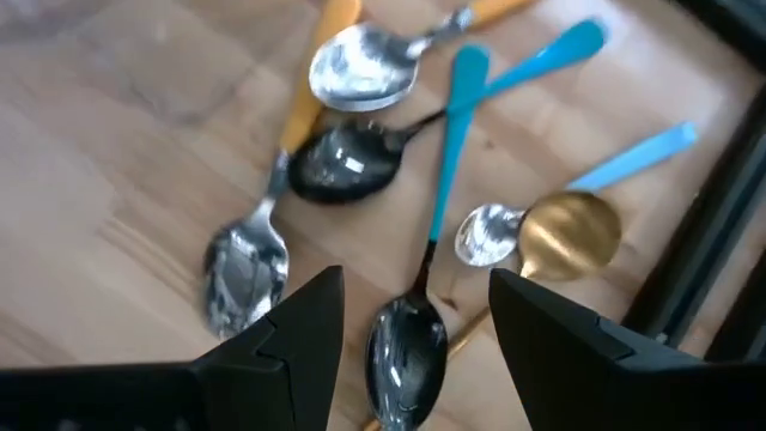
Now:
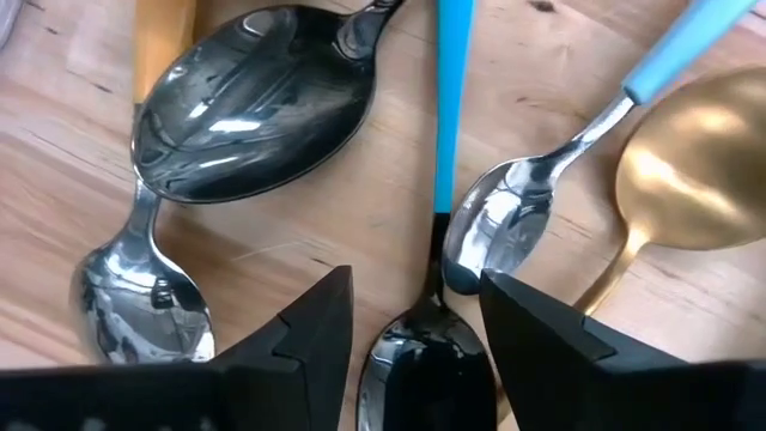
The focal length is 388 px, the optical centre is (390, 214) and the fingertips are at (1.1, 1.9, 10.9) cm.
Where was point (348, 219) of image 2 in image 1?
[373, 234]
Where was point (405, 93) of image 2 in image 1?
[417, 173]
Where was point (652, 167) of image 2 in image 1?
[537, 231]
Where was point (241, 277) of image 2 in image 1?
[303, 257]
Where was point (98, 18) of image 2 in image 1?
[265, 105]
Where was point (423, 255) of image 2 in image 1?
[417, 263]
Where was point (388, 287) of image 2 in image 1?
[389, 279]
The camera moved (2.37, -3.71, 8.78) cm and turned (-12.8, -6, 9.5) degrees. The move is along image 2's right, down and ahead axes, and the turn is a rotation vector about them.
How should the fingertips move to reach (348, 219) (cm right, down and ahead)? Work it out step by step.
Same point in image 1: (373, 234)
Lens distortion: small
With the camera's turn undone = (373, 234) rotated by (12.8, 6, -9.5) degrees = (410, 146)
Disparity in y = 146 − 219 = -73 px
Pixels from centre = 146 − 214 = -68 px
Depth = (focal length × move down − pixels from centre × move ahead) / disparity = (388 × (-3.71) − (-68) × 8.78) / (-73) = (-1439.48 − (-597.04)) / (-73) = -842.44 / (-73) = 11.5 cm
Right of the camera = (x − centre x) × depth / focal length = (348 − 390) × 11.5 / 388 = -1.2 cm
Down from the camera = (y − centre y) × depth / focal length = (219 − 214) × 11.5 / 388 = 0.1 cm
From the fingertips = (right, down, depth) − fingertips = (-1.2, 0.1, 11.5) − (1.1, 1.9, 10.9) = (-2.3, -1.8, 0.6) cm
Between the fingers? maybe
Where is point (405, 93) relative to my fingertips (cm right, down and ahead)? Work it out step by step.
Same point in image 1: (417, 173)
Lens distortion: small
With the camera's turn undone = (417, 173) rotated by (12.8, 6, -9.5) degrees = (446, 73)
Disparity in x = 446 − 405 = 41 px
Pixels from centre = 446 − 390 = 56 px
Depth = (focal length × move right − pixels from centre × move ahead) / disparity = (388 × 2.37 − 56 × 8.78) / 41 = (919.56 − 491.68) / 41 = 427.88 / 41 = 10.4 cm
Right of the camera = (x − centre x) × depth / focal length = (405 − 390) × 10.4 / 388 = 0.4 cm
Down from the camera = (y − centre y) × depth / focal length = (93 − 214) × 10.4 / 388 = -3.2 cm
From the fingertips = (right, down, depth) − fingertips = (0.4, -3.2, 10.4) − (1.1, 1.9, 10.9) = (-0.7, -5.1, -0.5) cm
Between the fingers? no
